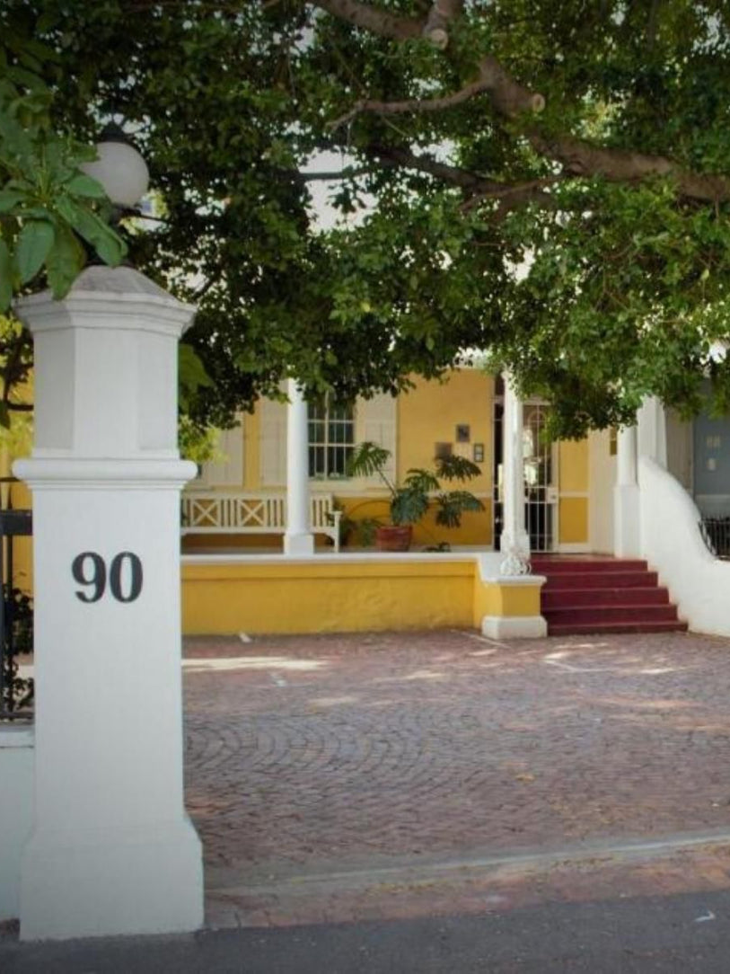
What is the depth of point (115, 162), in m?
4.723
